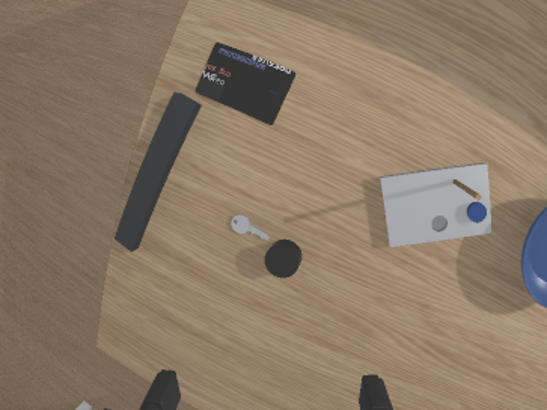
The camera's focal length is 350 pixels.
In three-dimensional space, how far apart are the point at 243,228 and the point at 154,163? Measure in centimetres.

11.2

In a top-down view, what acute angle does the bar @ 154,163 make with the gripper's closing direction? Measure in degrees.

60

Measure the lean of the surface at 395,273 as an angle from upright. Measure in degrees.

90

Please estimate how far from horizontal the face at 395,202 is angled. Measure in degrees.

0

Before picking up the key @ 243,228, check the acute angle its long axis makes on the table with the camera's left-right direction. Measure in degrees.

34

